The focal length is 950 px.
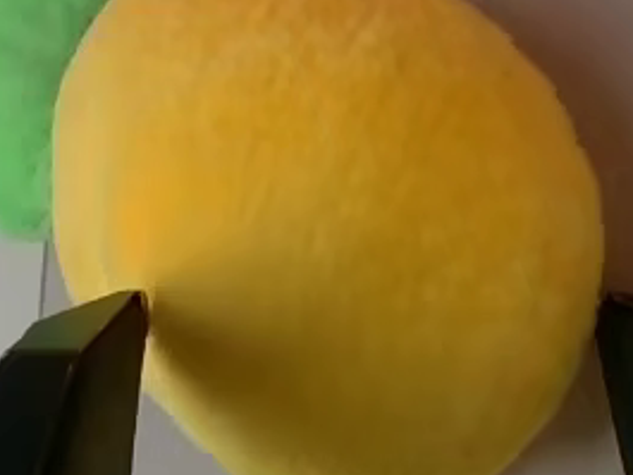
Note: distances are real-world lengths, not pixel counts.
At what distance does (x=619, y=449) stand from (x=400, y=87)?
0.042 metres

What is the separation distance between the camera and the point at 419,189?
3.55 inches

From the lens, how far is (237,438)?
0.105 meters

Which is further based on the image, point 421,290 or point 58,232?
point 58,232

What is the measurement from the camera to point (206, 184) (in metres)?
0.099

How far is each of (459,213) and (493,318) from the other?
1.0cm

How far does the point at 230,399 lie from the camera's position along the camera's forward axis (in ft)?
0.338

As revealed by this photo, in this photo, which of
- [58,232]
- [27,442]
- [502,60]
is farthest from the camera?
[58,232]

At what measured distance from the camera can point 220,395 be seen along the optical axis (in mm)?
104

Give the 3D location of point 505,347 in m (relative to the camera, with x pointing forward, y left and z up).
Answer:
(0.090, -0.018, -0.011)

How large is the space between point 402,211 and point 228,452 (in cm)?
3.7

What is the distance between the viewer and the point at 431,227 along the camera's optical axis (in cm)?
9.0

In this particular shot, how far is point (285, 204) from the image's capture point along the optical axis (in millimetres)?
94

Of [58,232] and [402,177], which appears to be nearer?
[402,177]

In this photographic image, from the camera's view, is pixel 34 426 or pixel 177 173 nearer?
pixel 34 426

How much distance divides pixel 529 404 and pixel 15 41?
0.514ft

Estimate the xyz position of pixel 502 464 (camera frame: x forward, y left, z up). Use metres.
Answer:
(0.097, -0.019, -0.023)

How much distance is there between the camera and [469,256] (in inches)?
3.51

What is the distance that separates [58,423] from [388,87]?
4.5 cm

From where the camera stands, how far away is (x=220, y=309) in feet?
0.325

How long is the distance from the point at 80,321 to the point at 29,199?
14.2 centimetres

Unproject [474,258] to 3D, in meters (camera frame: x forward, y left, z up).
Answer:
(0.089, -0.015, -0.002)

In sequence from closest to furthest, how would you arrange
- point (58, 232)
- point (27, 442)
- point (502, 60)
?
point (27, 442), point (502, 60), point (58, 232)
